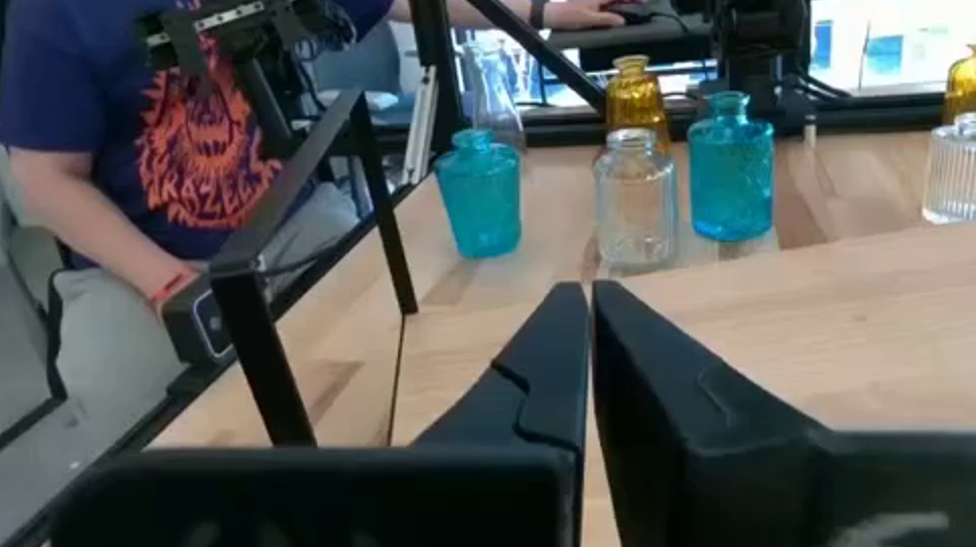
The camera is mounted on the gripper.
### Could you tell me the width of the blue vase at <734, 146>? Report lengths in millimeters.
In reality, the blue vase at <734, 146> is 60 mm wide.

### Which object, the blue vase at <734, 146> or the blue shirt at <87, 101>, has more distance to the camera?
Of the blue vase at <734, 146> and the blue shirt at <87, 101>, the camera is farther from the blue shirt.

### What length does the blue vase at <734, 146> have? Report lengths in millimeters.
In the real world, the longest dimension of the blue vase at <734, 146> is about 114 mm.

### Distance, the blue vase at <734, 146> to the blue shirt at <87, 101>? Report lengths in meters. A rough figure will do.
A string stretched from the blue vase at <734, 146> to the blue shirt at <87, 101> would measure 0.71 m.

